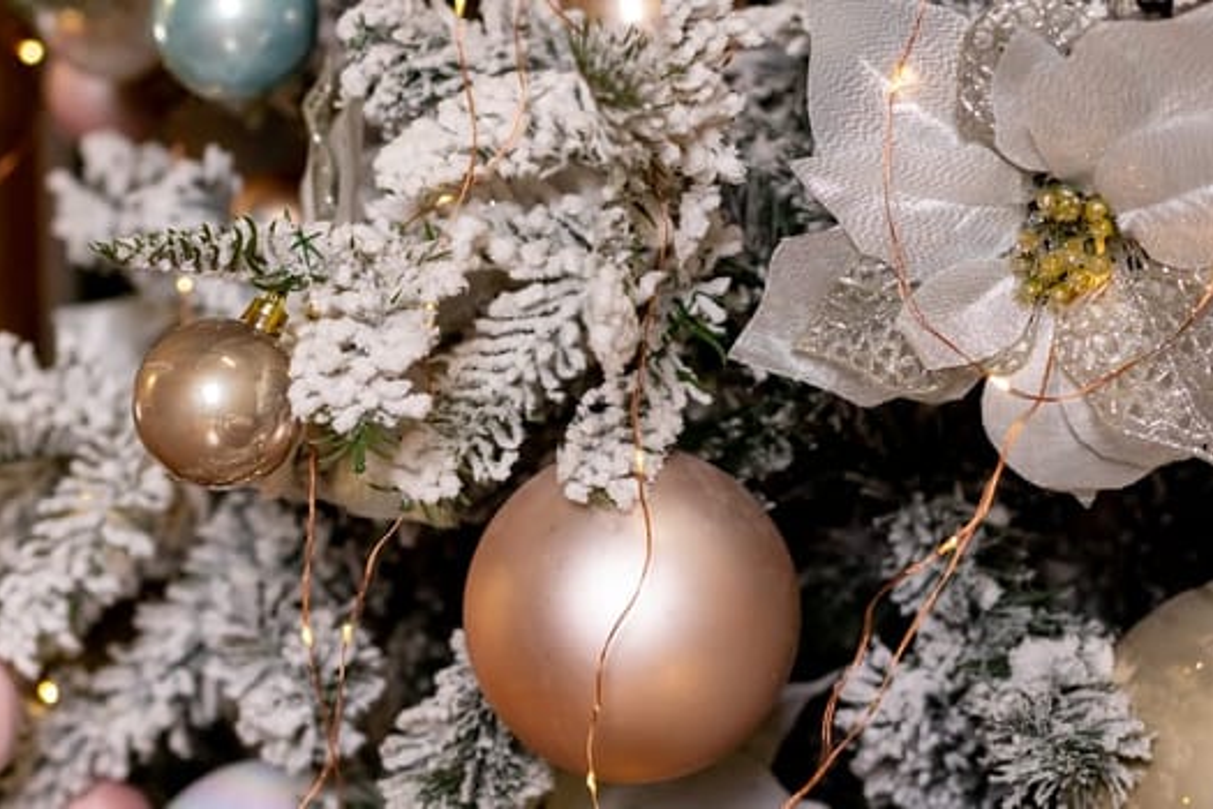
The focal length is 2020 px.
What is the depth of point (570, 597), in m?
0.470
